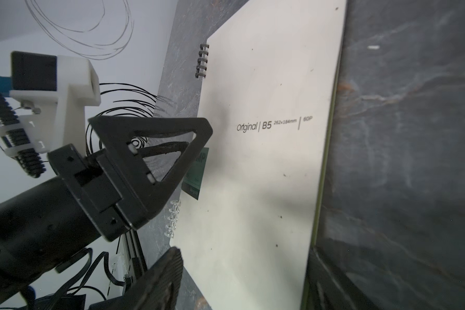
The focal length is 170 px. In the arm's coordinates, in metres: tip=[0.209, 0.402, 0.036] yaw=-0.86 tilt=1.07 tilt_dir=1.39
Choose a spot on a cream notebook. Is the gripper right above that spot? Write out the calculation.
Cream notebook: pixel (242, 238)
Spot straight below the gripper: (276, 249)
Offset right in the image ≈ -0.031 m
Offset up in the image ≈ 0.003 m
Image right, in the arm's axes = (cos(yaw), sin(yaw)) = (cos(-0.86), sin(-0.86)) = (0.652, -0.758)
Image up, in the arm's axes = (-sin(yaw), cos(yaw)) = (0.758, 0.652)
Move = offset right × image right + offset up × image up = -0.031 × (0.652, -0.758) + 0.003 × (0.758, 0.652) = (-0.018, 0.025) m
New position = tip + move = (0.209, 0.402) + (-0.018, 0.025) = (0.191, 0.427) m
Distance to move = √((-0.018)² + 0.025²) = 0.031 m
Lined up (within 0.02 m)? 0.031 ≥ 0.02, so no
